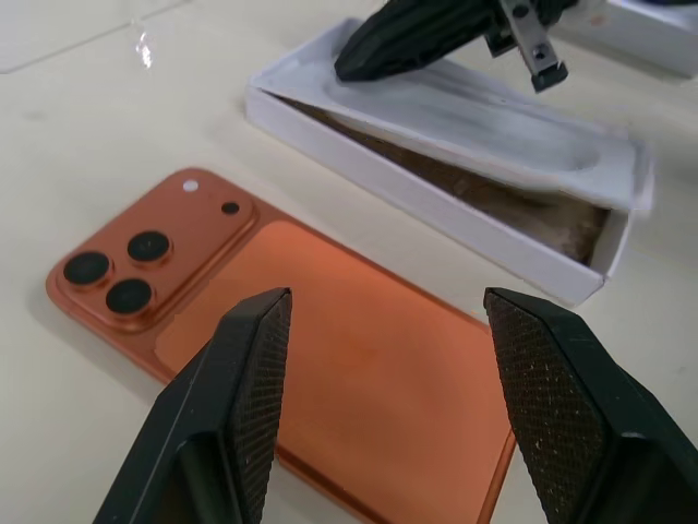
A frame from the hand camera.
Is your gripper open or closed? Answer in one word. Open
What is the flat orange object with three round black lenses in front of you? It is a smartphone, lying with its back facing up.
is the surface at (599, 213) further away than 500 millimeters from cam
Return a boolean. false
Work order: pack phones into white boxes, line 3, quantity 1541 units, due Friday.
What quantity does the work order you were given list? 1541 units
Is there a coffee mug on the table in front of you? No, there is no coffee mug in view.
